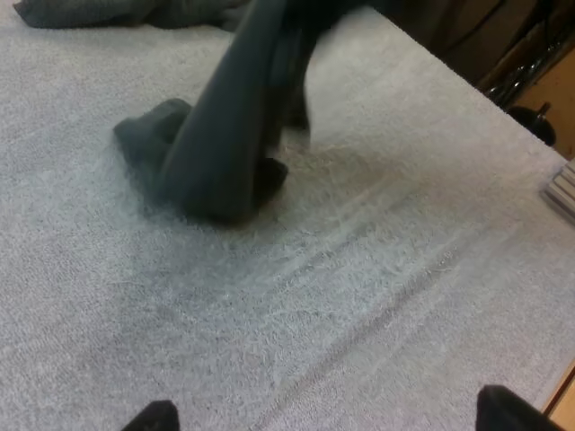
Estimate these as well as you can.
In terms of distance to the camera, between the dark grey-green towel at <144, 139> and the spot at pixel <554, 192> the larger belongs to the spot at pixel <554, 192>.
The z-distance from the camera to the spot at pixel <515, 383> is 40 cm.
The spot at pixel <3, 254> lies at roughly 35 cm from the camera.
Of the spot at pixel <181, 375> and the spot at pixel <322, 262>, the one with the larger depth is the spot at pixel <322, 262>.
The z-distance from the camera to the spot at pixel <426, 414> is 37 cm.
